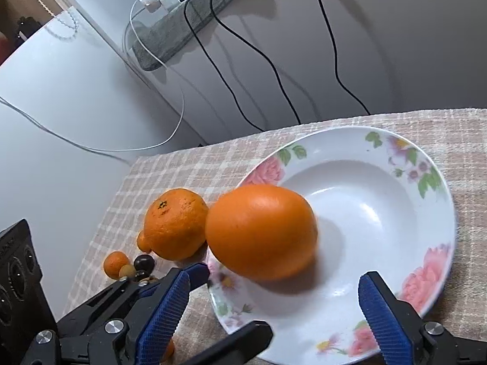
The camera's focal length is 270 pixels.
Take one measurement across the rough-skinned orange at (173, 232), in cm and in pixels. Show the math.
Actual size: about 7.2 cm
Edge pixels: (165, 259), (188, 189)
Size in the image = sqrt((188 - 165)^2 + (259 - 189)^2) = 74 px
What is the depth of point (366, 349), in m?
0.11
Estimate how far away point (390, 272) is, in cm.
14.6
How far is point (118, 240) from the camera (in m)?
0.38
